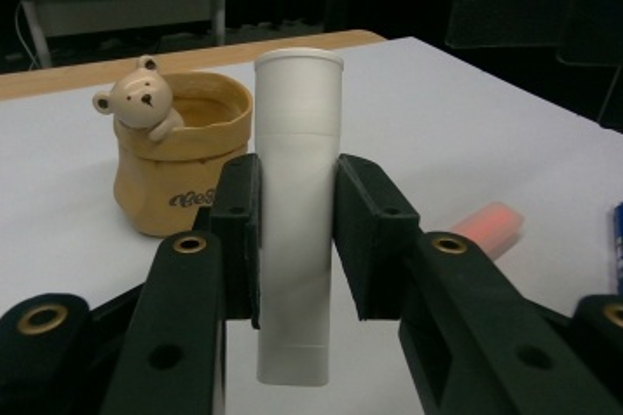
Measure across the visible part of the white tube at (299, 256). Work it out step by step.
Physical span ≈ 8.2 cm
Edge pixels: (299, 47), (299, 384)
Apparent span = 384 - 47 = 337 px
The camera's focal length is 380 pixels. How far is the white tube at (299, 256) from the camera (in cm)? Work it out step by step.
Distance = focal length * physical span / apparent span = 380 * 8.2 / 337 = 9.2 cm
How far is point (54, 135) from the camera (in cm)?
30.3
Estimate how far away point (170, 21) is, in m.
1.65
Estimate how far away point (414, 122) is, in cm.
38.0
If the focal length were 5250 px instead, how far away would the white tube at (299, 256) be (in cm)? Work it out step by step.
Distance = focal length * physical span / apparent span = 5250 * 8.2 / 337 = 127.7 cm
